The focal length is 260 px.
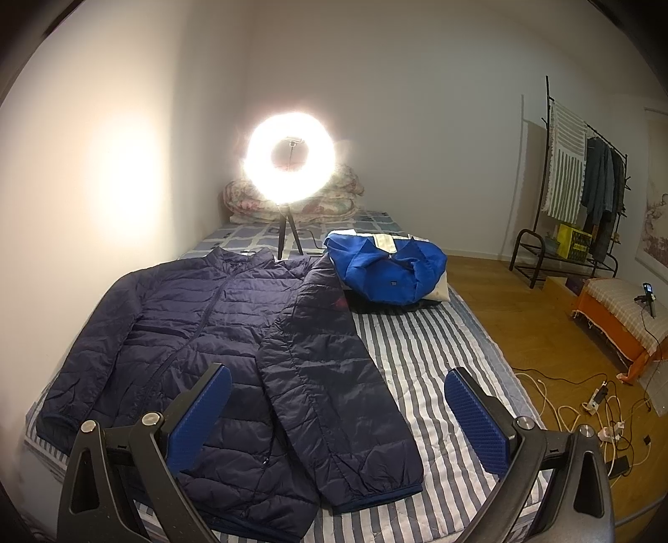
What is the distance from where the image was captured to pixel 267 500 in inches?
7.44

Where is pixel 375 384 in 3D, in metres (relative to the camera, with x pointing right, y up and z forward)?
(0.063, -0.170, 0.361)

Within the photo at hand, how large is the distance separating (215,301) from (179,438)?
524 millimetres

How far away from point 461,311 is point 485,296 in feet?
3.166

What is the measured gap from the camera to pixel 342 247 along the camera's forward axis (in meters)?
0.637

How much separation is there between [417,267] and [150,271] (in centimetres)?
76.1

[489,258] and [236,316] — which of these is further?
[489,258]

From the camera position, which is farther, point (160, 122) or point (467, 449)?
point (160, 122)

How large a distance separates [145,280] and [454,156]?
1.988 metres

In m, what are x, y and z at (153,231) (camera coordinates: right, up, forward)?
(-0.730, 0.174, 0.851)

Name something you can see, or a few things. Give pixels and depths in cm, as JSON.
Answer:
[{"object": "bed", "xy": [439, 355], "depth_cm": 42.1}]

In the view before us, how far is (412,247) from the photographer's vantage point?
60.2 centimetres

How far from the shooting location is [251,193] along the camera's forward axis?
1.310 m

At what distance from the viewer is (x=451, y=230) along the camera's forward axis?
6.179 feet

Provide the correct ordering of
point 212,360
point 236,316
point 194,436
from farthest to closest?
point 236,316 > point 212,360 > point 194,436

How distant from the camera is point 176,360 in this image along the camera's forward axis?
1.079 ft

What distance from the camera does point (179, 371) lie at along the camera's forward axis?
1.029 ft

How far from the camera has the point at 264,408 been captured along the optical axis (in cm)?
30.4
